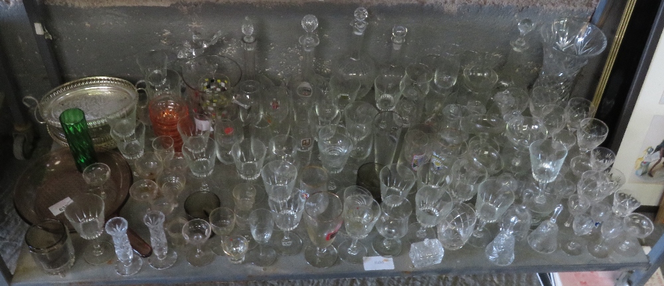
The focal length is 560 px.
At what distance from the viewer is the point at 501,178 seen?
59.1 inches

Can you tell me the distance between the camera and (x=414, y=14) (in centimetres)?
170

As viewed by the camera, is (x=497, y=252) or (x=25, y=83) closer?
(x=497, y=252)

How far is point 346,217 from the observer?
137 centimetres

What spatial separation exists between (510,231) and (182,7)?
110cm

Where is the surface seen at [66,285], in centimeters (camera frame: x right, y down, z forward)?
(-62, 33, 132)

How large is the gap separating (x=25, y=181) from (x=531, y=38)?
5.09 ft

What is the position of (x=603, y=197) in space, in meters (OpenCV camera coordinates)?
(0.73, 0.15, 1.51)

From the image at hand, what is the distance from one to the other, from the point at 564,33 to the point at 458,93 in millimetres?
367

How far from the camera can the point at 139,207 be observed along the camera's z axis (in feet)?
4.81

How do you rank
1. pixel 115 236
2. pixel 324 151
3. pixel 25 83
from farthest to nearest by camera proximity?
pixel 25 83 > pixel 324 151 > pixel 115 236

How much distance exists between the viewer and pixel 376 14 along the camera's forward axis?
1.69 metres

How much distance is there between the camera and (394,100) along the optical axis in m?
1.73

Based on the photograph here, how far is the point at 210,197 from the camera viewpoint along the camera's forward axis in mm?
1477

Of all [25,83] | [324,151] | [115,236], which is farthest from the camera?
[25,83]

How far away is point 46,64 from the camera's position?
1.69 metres

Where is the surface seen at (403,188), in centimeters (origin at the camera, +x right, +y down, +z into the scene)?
(19, 12, 149)

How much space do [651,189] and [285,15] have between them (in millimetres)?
1436

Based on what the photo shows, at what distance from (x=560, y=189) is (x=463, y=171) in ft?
0.98

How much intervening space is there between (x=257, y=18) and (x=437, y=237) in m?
0.82

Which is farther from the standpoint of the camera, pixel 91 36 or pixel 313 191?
pixel 91 36

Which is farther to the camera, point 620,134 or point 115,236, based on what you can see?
point 620,134

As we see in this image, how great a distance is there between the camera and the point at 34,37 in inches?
66.2
